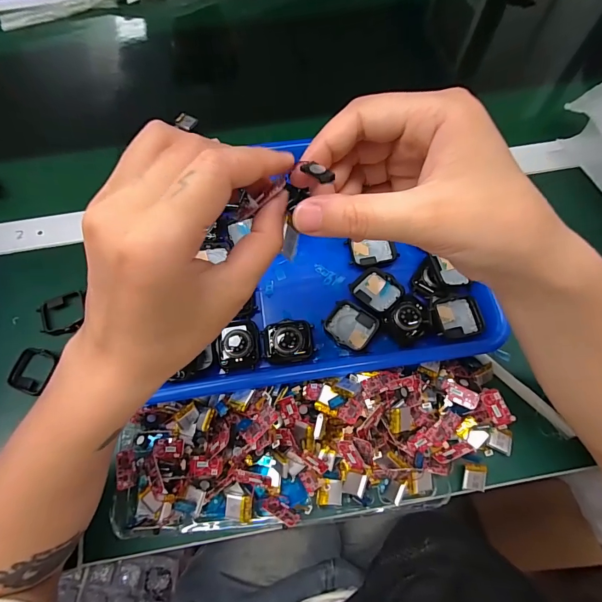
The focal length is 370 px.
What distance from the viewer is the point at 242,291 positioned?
6.67 inches

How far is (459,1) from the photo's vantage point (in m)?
1.442

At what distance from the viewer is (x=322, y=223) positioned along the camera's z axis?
0.159m

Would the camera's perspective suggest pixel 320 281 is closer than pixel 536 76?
Yes

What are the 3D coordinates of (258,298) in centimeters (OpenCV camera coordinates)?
(-3.9, -0.2, 34.3)

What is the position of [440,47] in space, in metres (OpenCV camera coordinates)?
(0.614, -1.112, 1.621)

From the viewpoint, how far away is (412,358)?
1.043 feet

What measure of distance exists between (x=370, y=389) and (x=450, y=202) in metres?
0.174

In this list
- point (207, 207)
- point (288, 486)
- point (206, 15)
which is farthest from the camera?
point (206, 15)

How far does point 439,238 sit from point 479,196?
22 millimetres

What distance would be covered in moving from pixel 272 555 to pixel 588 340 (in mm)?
374

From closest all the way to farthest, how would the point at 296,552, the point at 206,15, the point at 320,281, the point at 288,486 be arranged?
the point at 288,486 < the point at 320,281 < the point at 296,552 < the point at 206,15

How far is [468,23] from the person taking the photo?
1475 millimetres

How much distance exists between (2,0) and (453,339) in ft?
2.737

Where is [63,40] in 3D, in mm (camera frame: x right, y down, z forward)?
(-499, -549, 777)

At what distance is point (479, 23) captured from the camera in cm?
143.7

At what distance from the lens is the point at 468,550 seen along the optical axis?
0.350 metres

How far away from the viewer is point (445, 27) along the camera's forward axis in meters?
1.555

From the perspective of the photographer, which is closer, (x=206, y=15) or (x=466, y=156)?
(x=466, y=156)

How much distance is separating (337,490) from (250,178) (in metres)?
0.251

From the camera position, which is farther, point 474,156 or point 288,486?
point 288,486

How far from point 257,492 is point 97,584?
2.270 ft

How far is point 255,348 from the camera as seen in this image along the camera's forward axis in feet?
1.055
